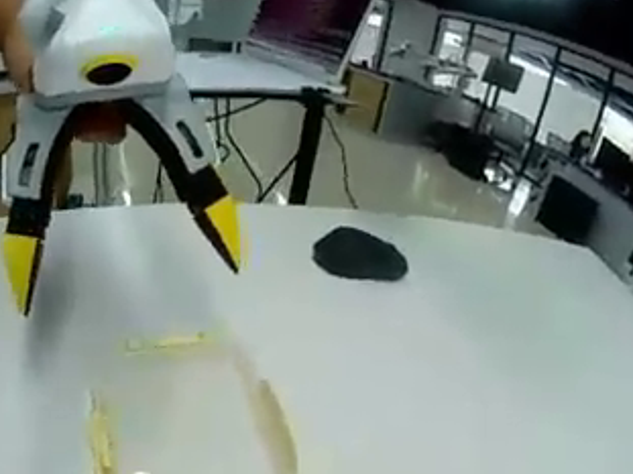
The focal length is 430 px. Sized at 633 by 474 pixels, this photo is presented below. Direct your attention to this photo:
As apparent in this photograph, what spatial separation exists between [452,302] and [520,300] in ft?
0.432

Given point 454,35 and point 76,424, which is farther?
point 454,35

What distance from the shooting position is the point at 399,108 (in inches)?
178.66

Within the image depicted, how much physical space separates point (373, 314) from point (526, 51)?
5.112m

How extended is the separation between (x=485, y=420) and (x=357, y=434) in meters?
0.122

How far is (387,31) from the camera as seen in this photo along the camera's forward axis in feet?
17.056

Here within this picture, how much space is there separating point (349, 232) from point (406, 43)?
5.296 metres

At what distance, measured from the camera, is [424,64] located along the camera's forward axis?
500.7 cm

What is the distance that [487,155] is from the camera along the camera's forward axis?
4412mm

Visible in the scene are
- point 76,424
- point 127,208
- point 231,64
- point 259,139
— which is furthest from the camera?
point 259,139

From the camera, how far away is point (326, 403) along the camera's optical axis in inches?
11.00

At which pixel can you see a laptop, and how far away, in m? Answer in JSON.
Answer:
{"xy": [318, 9], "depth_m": 0.610}

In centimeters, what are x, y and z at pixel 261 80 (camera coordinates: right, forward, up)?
(-6.4, 56.4, 21.8)

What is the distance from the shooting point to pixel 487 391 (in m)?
0.338

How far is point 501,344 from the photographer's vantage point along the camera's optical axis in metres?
0.409

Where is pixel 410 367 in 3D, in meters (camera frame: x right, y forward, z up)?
(0.080, 0.338, -0.102)

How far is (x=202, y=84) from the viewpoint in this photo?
50.3cm

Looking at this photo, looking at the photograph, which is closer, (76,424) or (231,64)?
(76,424)
